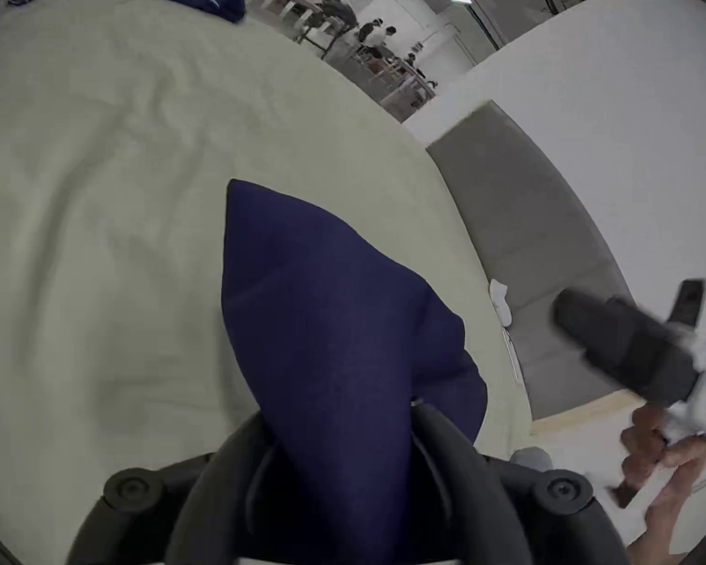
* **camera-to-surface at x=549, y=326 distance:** 57.6 centimeters
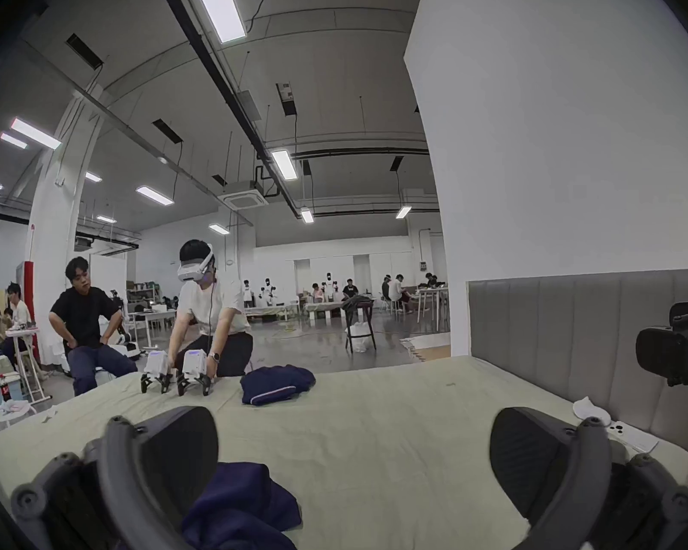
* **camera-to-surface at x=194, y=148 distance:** 570.1 centimeters
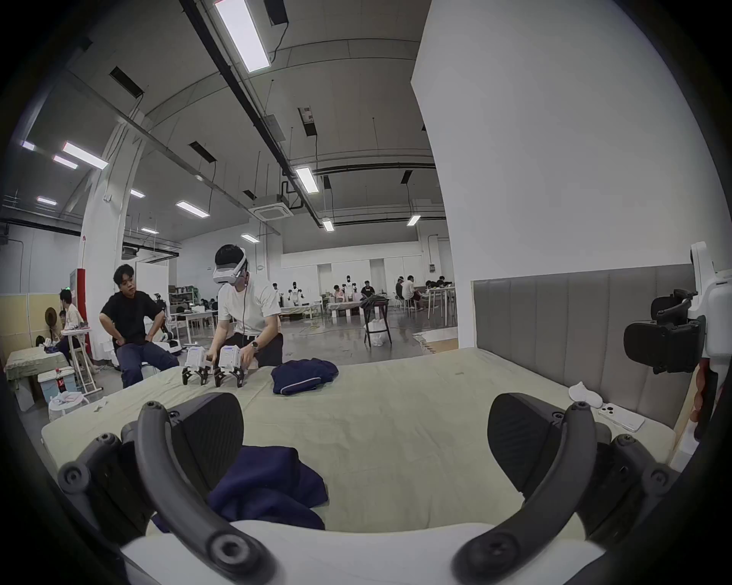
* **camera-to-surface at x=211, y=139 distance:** 387.5 centimeters
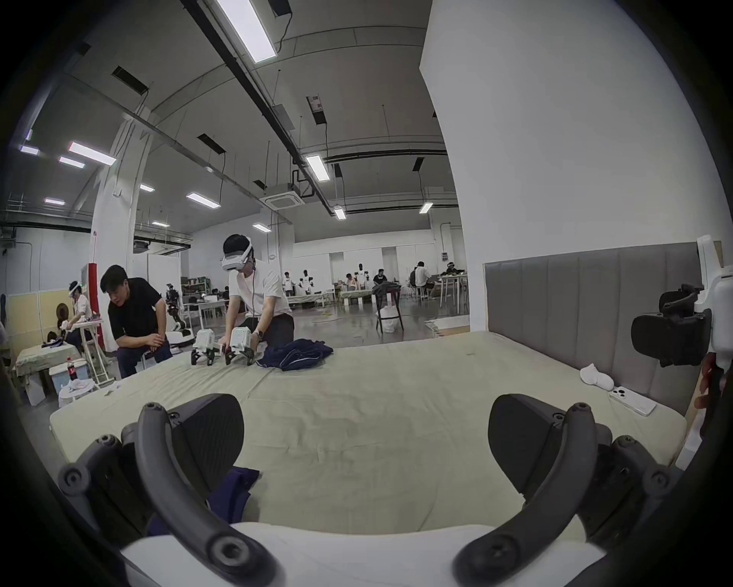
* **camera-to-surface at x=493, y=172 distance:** 99.6 centimeters
